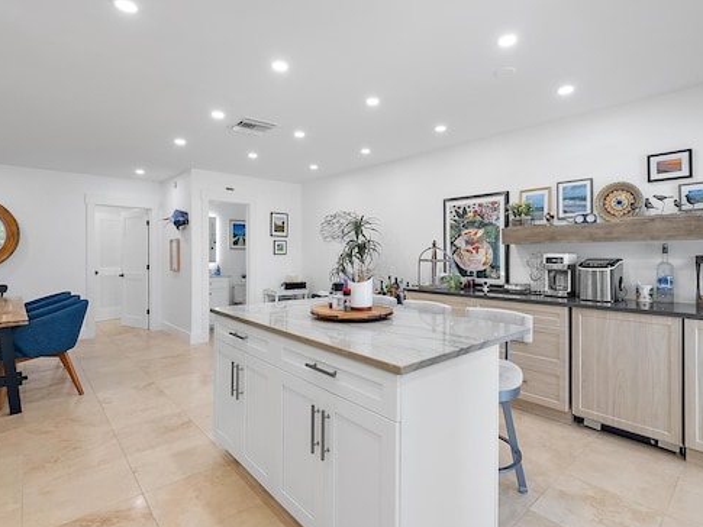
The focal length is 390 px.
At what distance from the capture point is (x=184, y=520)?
6.40 feet

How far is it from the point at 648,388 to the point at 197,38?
3.59 meters

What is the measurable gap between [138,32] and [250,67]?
0.67 m

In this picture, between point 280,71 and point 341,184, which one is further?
point 341,184

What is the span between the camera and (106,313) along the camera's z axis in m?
7.61

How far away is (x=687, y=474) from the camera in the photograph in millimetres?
2292

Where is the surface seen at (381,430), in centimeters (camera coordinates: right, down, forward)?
(11, 57, 134)

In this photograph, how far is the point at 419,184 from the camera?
4.84m

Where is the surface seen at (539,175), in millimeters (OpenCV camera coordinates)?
(1800, -836, 3672)

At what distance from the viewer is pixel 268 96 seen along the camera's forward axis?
316 centimetres

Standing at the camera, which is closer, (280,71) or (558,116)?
(280,71)

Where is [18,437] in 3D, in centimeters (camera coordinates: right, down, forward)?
(-236, 124, 285)

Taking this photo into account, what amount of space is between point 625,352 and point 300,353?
2.28 m

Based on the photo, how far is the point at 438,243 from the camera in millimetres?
4588

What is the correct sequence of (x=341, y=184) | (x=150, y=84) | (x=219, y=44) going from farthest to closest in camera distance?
(x=341, y=184), (x=150, y=84), (x=219, y=44)

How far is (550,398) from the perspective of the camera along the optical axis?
3.00 m

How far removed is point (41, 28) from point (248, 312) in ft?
6.45

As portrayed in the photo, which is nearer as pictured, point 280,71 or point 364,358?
point 364,358

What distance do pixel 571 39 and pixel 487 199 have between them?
6.37 ft

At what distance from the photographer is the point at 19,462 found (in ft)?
8.24

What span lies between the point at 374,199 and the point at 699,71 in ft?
11.6

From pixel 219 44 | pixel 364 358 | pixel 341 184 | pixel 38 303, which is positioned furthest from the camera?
pixel 341 184

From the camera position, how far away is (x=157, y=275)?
6765 millimetres
